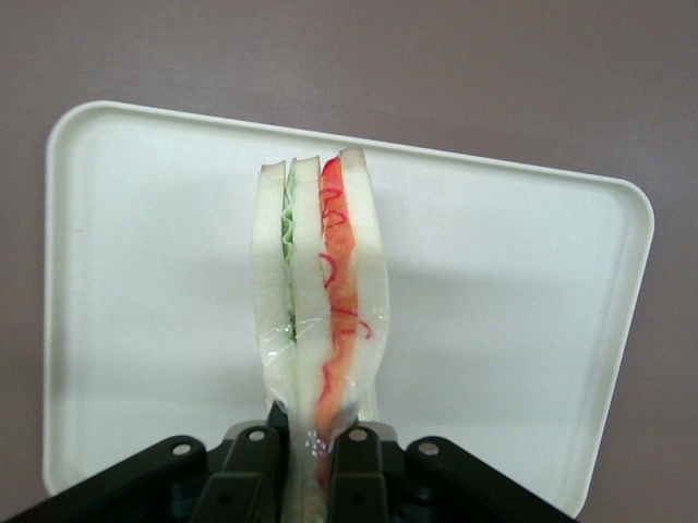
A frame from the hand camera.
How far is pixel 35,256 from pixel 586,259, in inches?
Best guess: 14.1 in.
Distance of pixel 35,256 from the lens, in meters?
It's 0.258 m away.
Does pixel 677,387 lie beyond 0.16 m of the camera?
yes
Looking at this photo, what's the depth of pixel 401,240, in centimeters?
Looks like 27.7 cm.
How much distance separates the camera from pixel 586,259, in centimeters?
Maybe 29.3 cm.
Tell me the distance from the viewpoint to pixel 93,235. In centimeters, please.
Around 25.7 cm.
